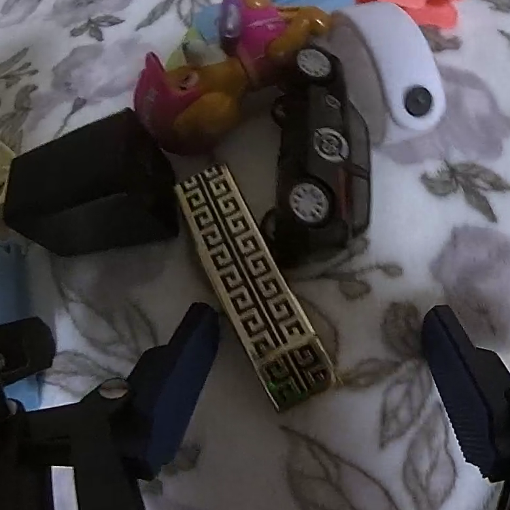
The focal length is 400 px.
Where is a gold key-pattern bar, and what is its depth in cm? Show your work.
Pixel: (254, 273)
Endpoints: (220, 302), (280, 272)
Size in the image = √((280 - 220)² + (302 - 272)²) = 67 px
Physical size ≈ 1.9 cm
Depth = focal length · physical size / size in the image = 400 · 1.9 / 67 = 11.3 cm
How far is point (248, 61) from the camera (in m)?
0.132
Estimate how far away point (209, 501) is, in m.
0.096
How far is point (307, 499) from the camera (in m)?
0.097
